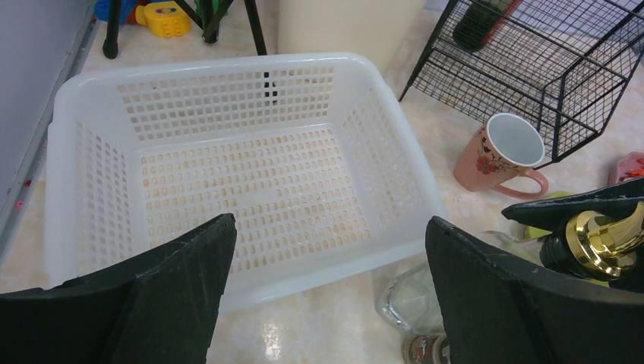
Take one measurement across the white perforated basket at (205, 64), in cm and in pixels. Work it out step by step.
Actual size ≈ 35.4 cm
Opposite edges: (45, 202), (429, 168)
Apparent size = √((429 − 45)² + (202 − 168)²) = 386 px
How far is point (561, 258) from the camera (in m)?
0.17
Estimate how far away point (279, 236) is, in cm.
39.4
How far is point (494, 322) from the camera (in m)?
0.09
